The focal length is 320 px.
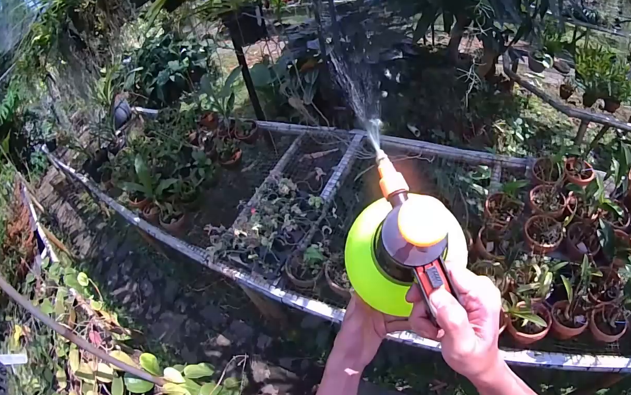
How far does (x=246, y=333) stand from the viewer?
156.0 centimetres

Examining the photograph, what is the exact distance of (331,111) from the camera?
82.61 inches

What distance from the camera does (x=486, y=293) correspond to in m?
0.219

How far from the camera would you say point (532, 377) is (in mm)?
1066

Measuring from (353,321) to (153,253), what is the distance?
2.093 m

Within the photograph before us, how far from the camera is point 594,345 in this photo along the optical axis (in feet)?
2.062

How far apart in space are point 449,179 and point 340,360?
1.243 meters

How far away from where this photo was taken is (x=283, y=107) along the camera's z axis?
2.522m

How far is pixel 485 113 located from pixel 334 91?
1.131 meters

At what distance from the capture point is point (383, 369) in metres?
1.285

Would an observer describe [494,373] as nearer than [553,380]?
Yes

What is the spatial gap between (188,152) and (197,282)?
2.553ft

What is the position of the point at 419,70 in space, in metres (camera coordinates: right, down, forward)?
(0.745, -0.966, 2.171)

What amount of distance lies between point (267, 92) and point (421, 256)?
2.694 m

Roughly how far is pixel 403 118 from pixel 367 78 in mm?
407

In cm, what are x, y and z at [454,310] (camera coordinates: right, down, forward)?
(9.7, 8.4, 20.6)

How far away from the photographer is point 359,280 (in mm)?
347

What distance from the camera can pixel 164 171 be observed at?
1.583 metres

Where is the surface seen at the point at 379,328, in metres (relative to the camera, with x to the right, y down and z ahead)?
(0.089, 0.199, 0.449)
